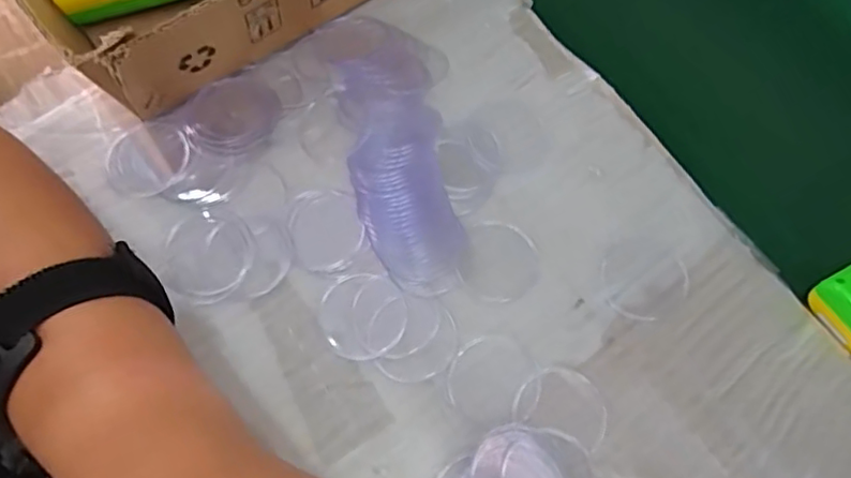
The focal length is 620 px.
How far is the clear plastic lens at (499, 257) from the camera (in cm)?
31.9
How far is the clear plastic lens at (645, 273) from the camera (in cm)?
31.8
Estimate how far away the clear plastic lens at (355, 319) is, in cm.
30.9
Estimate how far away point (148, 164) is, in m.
0.328
